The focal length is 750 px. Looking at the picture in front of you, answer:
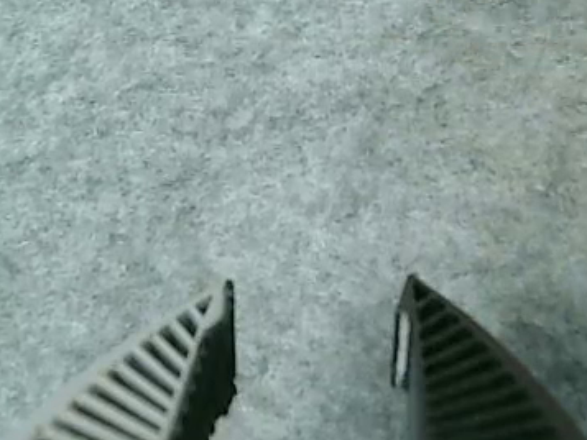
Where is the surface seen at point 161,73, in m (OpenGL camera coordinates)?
(-0.038, 0.042, -0.212)

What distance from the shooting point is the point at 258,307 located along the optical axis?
0.607 ft

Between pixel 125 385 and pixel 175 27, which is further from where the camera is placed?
pixel 175 27

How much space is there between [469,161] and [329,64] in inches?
1.87

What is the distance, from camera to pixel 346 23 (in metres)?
0.213

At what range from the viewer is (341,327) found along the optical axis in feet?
0.597

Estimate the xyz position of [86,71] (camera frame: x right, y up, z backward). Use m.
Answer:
(-0.060, 0.043, -0.215)

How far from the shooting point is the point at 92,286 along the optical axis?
19.2 centimetres

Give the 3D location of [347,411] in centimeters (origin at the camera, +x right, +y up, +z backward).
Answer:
(1.2, -4.4, -17.7)

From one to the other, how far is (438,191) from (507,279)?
0.092 feet

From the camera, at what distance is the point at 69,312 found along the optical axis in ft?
0.617

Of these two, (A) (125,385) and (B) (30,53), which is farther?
(B) (30,53)

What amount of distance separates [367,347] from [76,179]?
8.9cm

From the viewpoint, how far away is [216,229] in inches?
7.71

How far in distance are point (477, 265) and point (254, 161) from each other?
63mm

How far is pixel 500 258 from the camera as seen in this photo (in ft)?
0.608

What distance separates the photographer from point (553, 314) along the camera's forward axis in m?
0.178

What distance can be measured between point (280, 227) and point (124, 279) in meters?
0.042

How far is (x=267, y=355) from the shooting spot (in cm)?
18.3

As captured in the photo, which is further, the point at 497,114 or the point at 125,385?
the point at 497,114
